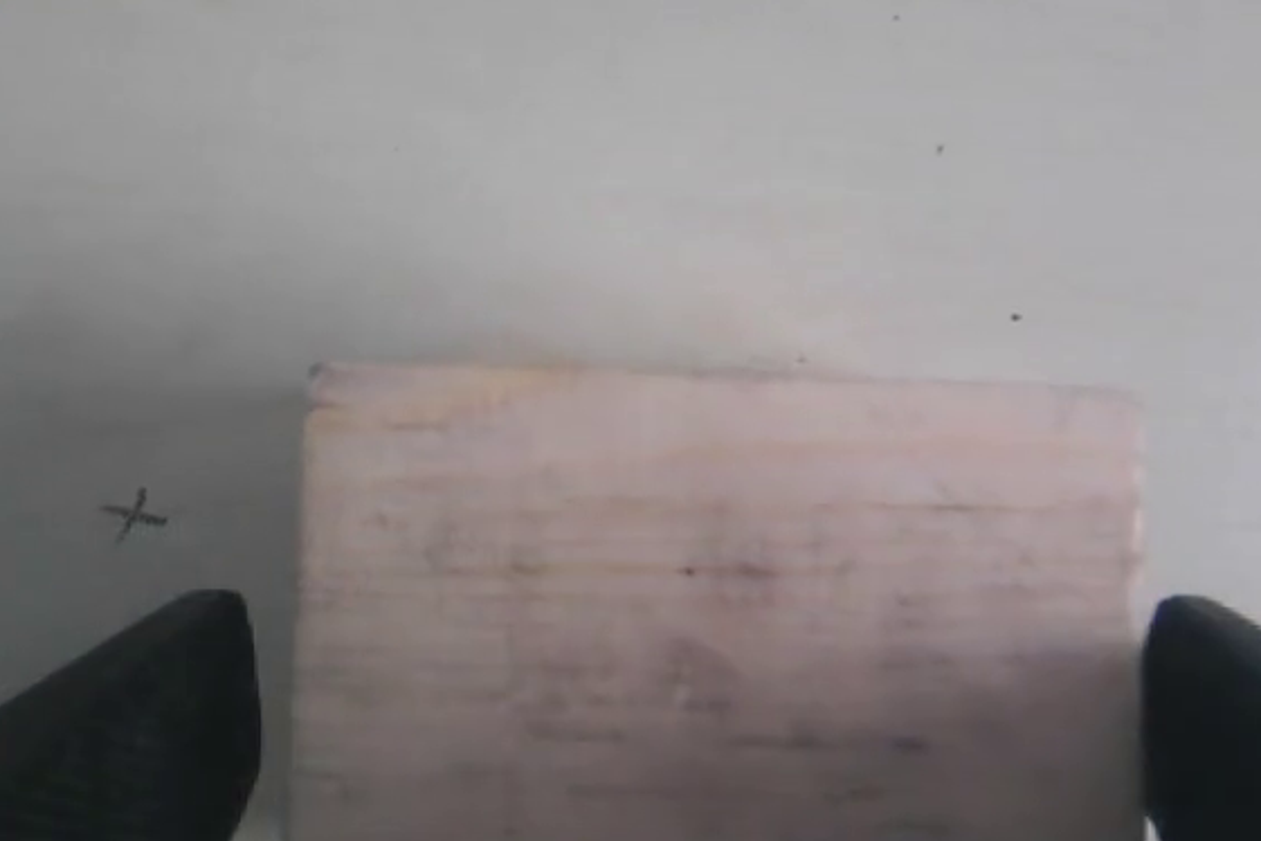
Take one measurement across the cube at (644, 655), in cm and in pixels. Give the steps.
Real size ≈ 7.9 cm
Edge pixels: (295, 655), (1136, 655)
Size in pixels = 1136 − 295 = 841 px
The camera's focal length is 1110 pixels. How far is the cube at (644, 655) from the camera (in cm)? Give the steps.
Distance from the camera = focal length × real size / size in pixels = 1110 × 7.9 / 841 = 10.4 cm
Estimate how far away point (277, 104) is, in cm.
18.1
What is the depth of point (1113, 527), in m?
0.11
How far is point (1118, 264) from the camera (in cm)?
19.3
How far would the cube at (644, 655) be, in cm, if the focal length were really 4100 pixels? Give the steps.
Distance from the camera = focal length × real size / size in pixels = 4100 × 7.9 / 841 = 38.5 cm
